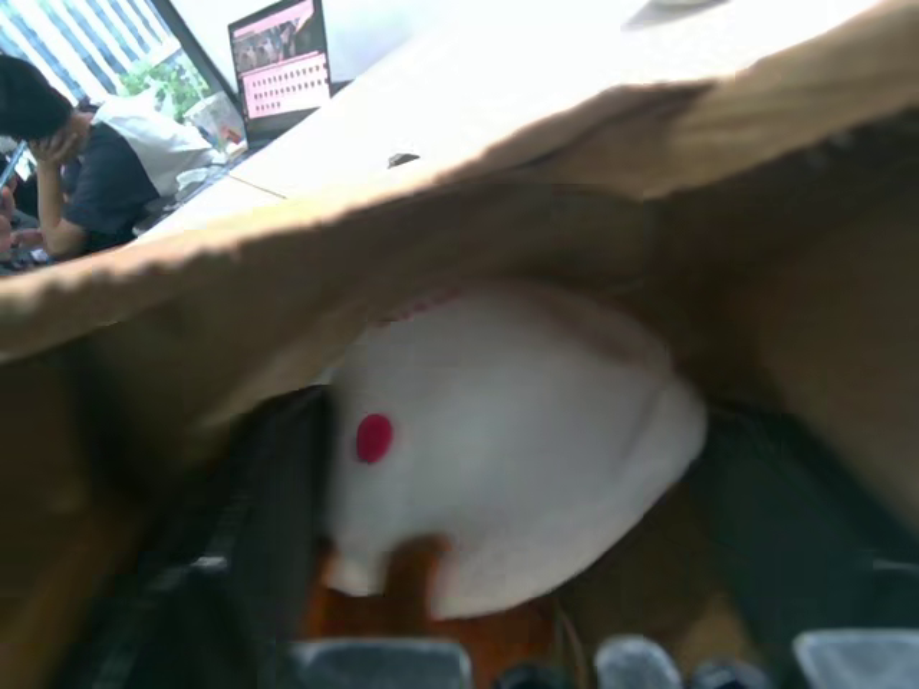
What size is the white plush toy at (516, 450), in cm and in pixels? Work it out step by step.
True span ~ 5.6 cm
Edges: (336, 450), (698, 450)
Apparent span = 698 - 336 = 362 px
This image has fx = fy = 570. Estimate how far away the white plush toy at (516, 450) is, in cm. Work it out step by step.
Distance = focal length * true span / apparent span = 570 * 5.6 / 362 = 8.8 cm
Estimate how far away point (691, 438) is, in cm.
8.6
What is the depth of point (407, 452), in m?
0.085
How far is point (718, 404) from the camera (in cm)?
8.5
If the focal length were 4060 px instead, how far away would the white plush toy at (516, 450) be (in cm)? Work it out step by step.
Distance = focal length * true span / apparent span = 4060 * 5.6 / 362 = 62.8 cm
